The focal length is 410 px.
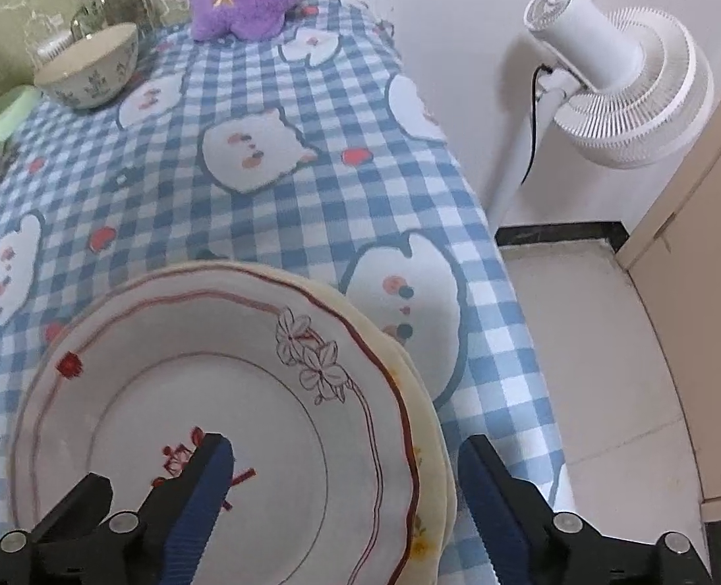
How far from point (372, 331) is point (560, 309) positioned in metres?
1.061

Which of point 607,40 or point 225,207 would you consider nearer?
point 225,207

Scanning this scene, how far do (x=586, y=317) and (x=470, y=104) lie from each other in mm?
705

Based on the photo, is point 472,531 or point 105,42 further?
point 105,42

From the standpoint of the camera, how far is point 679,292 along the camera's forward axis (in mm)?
897

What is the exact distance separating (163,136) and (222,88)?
0.081 metres

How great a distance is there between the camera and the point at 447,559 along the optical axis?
15.4 cm

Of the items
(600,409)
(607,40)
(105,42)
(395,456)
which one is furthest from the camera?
(600,409)

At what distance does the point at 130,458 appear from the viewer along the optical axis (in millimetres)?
150

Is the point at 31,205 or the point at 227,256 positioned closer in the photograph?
the point at 227,256

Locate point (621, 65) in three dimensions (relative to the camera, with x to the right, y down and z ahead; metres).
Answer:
(0.348, -0.314, 0.397)

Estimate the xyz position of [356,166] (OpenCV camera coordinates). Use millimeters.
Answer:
(-3, -89, 277)

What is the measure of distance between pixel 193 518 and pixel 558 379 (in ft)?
3.457

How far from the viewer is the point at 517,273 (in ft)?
3.649

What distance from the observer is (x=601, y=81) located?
432 millimetres

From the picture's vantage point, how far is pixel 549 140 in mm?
799

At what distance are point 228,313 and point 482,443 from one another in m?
0.115

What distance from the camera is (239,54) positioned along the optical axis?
380 mm

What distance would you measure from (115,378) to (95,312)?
0.032 metres

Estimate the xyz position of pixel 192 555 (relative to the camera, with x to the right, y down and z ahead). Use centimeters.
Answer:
(-3.8, 5.8, 7.2)

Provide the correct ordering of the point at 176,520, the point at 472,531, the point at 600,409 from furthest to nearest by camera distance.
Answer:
1. the point at 600,409
2. the point at 472,531
3. the point at 176,520

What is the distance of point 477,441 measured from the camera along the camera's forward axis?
4.10 inches

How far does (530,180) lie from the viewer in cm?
91.9
